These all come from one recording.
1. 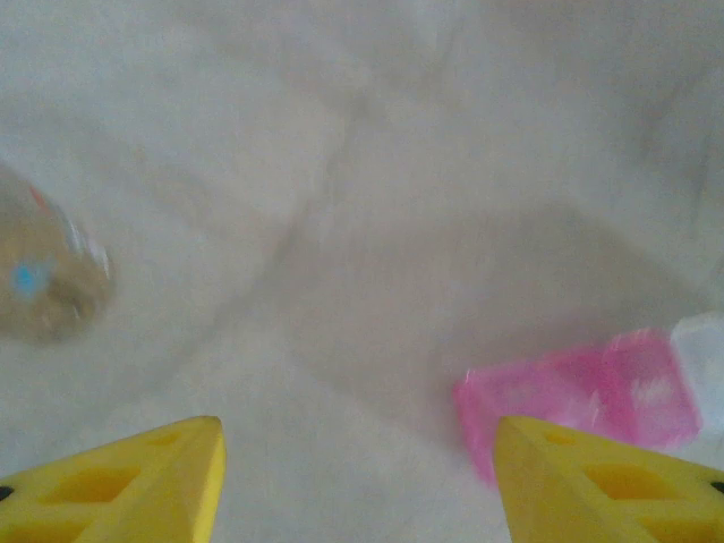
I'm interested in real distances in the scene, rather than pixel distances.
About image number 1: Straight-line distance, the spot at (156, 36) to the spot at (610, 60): 23.6 cm.
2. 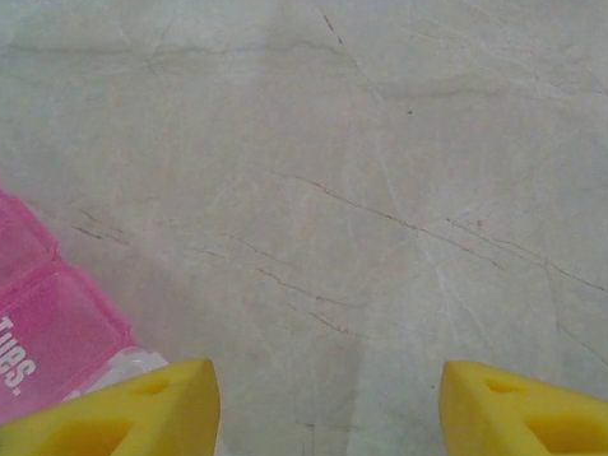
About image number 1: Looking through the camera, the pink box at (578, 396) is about 16.4 cm away.
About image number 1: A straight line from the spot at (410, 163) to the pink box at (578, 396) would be 12.1 cm long.
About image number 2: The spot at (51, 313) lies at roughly 10.7 cm from the camera.
